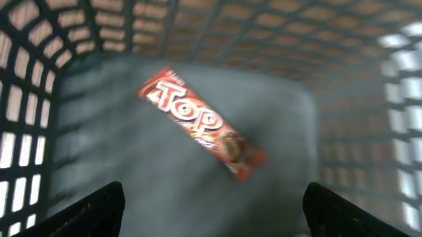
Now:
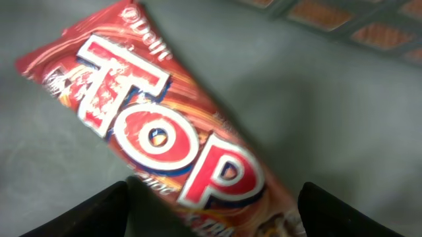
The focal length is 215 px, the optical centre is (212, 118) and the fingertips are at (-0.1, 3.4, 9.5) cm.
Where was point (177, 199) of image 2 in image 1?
[193, 129]
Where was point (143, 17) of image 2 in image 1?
[175, 72]
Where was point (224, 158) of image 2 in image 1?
[207, 115]
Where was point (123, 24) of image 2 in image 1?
[168, 76]
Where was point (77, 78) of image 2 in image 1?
[157, 94]
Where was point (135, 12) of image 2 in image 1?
[172, 71]
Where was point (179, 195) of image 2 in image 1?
[193, 128]
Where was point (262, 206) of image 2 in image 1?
[223, 130]
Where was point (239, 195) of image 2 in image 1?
[214, 126]
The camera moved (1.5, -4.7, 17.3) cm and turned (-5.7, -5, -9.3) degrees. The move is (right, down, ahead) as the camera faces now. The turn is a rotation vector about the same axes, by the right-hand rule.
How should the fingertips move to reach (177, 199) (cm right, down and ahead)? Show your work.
In image 1: (193, 129)
Lens distortion: small
Corrected for the turn = (193, 129) rotated by (5.7, 5, 9.3) degrees = (212, 106)
Disparity in y = 106 − 199 = -93 px
Pixels from centre = 106 − 118 = -12 px
Depth = (focal length × move down − pixels from centre × move ahead) ÷ disparity = (215 × (-4.7) − (-12) × 17.3) ÷ (-93) = (-1010.5 − (-207.6)) ÷ (-93) = -802.9 ÷ (-93) = 8.6 cm
Right of the camera = (x − centre x) × depth ÷ focal length = (177 − 212) × 8.6 ÷ 215 = -1.4 cm
Down from the camera = (y − centre y) × depth ÷ focal length = (199 − 118) × 8.6 ÷ 215 = 3.2 cm
Offset = (right, down, depth) − fingertips = (-1.4, 3.2, 8.6) − (-0.1, 3.4, 9.5) = (-1.3, -0.2, -0.9) cm
Between the fingers? yes
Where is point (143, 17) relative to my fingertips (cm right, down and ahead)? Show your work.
In image 1: (175, 72)
Lens distortion: small
Corrected for the turn = (175, 72) rotated by (5.7, 5, 9.3) degrees = (203, 46)
Disparity in x = 203 − 143 = 60 px
Pixels from centre = 203 − 212 = -9 px
Depth = (focal length × move right − pixels from centre × move ahead) ÷ disparity = (215 × 1.5 − (-9) × 17.3) ÷ 60 = (322.5 − (-155.7)) ÷ 60 = 478.2 ÷ 60 = 8.0 cm
Right of the camera = (x − centre x) × depth ÷ focal length = (143 − 212) × 8.0 ÷ 215 = -2.6 cm
Down from the camera = (y − centre y) × depth ÷ focal length = (17 − 118) × 8.0 ÷ 215 = -3.8 cm
Offset = (right, down, depth) − fingertips = (-2.6, -3.8, 8.0) − (-0.1, 3.4, 9.5) = (-2.5, -7.2, -1.5) cm
Between the fingers? no
